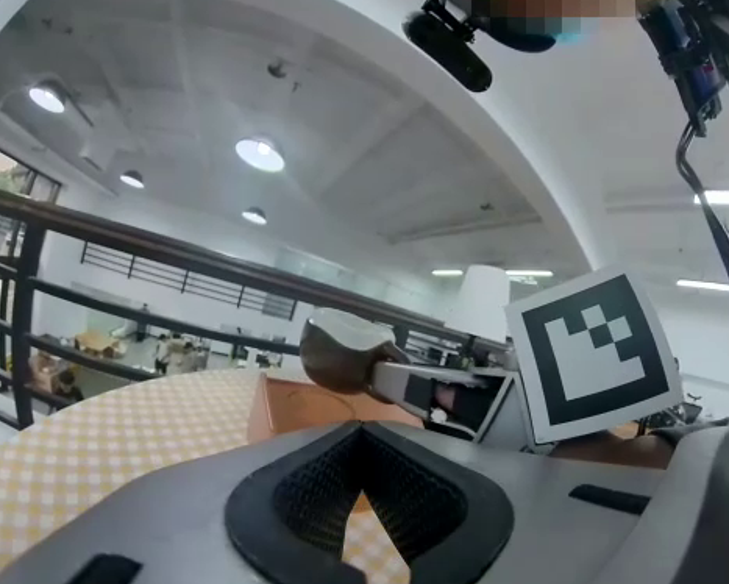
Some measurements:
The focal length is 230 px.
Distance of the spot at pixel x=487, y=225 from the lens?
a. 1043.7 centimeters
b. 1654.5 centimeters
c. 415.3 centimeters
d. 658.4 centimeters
c
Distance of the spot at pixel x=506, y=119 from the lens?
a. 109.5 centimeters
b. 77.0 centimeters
a
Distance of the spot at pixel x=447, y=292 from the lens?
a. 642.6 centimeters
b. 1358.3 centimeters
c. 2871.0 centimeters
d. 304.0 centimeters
a
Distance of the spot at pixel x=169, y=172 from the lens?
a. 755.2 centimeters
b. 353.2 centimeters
b
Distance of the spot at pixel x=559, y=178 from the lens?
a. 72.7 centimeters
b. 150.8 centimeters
b
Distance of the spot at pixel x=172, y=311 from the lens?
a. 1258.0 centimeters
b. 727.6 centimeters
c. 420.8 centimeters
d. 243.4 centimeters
c
